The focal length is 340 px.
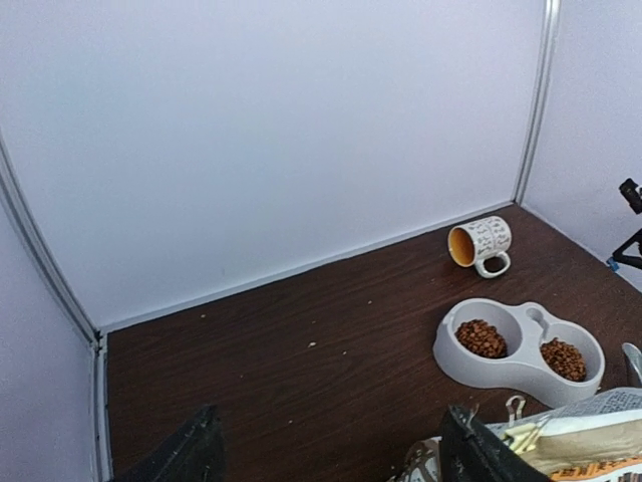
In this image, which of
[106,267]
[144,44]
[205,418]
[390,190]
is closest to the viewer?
[205,418]

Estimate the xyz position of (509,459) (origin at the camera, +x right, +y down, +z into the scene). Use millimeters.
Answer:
(41, 47, 60)

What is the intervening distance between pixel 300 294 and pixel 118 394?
0.377 metres

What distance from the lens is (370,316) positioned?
1.918ft

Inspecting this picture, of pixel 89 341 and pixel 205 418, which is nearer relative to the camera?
pixel 205 418

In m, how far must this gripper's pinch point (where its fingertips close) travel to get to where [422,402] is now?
0.411

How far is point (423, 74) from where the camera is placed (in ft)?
1.981

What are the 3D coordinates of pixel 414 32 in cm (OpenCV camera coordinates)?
(16.4, -42.2, 54.6)

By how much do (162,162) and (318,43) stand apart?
0.323 metres

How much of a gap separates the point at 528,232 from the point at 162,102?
87.7 cm

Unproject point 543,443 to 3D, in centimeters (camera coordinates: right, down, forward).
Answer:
(12.8, 11.5, 15.2)

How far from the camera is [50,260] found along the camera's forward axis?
45.0 cm

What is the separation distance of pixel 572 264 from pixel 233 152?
792 mm

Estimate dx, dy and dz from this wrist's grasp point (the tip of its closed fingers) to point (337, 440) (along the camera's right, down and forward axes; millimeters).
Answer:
(9, 199, 311)

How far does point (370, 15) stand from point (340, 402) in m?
0.638

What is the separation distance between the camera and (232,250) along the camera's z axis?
626mm

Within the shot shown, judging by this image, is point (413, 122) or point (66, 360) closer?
point (66, 360)

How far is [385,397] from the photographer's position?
1.499 ft

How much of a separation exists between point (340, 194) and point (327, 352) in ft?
1.024

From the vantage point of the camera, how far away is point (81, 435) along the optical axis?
0.382 metres

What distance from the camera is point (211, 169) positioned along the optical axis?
1.739 feet

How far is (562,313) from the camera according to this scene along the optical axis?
55.8cm

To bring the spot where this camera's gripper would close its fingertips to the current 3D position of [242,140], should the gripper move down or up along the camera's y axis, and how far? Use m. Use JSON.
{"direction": "up", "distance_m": 0.238}

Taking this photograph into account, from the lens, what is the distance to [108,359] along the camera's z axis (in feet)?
1.632

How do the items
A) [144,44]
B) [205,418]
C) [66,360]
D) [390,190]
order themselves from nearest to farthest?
[205,418], [144,44], [66,360], [390,190]

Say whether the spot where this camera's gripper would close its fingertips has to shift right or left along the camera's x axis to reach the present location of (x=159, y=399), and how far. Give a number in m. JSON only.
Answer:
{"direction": "left", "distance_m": 0.265}

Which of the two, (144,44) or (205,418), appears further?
(144,44)
